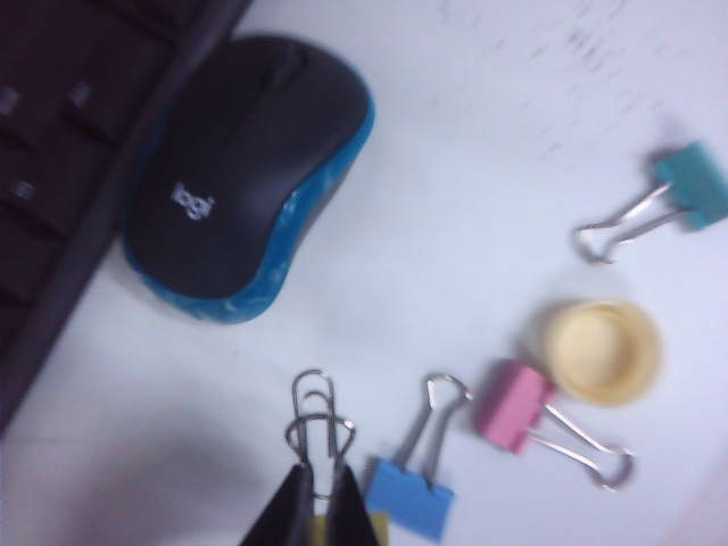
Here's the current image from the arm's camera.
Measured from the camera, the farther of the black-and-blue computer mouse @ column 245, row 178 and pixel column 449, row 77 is pixel column 449, row 77.
